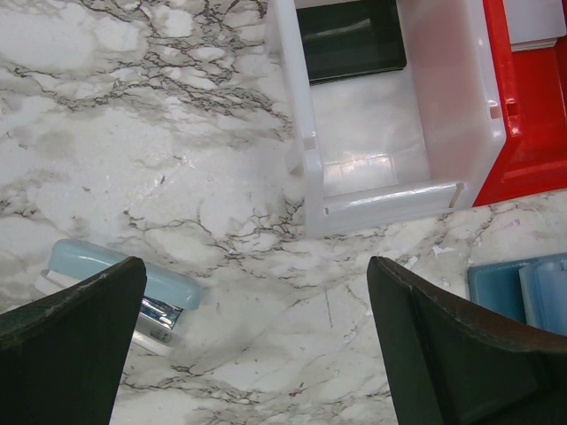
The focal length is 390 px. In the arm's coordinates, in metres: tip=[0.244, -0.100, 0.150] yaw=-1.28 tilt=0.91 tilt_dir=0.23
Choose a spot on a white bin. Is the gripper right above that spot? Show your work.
White bin: at (399, 141)
Where the gripper would land: (251, 249)
Offset right in the image ≈ 0.114 m
Offset up in the image ≈ 0.083 m
Image right, in the arm's axes = (cos(yaw), sin(yaw)) = (cos(-1.28), sin(-1.28)) = (0.287, -0.958)
Image up, in the arm's axes = (-sin(yaw), cos(yaw)) = (0.958, 0.287)
Move = offset right × image right + offset up × image up = 0.114 × (0.287, -0.958) + 0.083 × (0.958, 0.287) = (0.112, -0.085) m
New position = tip + move = (0.244, -0.100) + (0.112, -0.085) = (0.356, -0.185) m
Distance to move = √(0.112² + (-0.085)²) = 0.141 m
Lined up (within 0.02 m)? 0.141 ≥ 0.02, so no
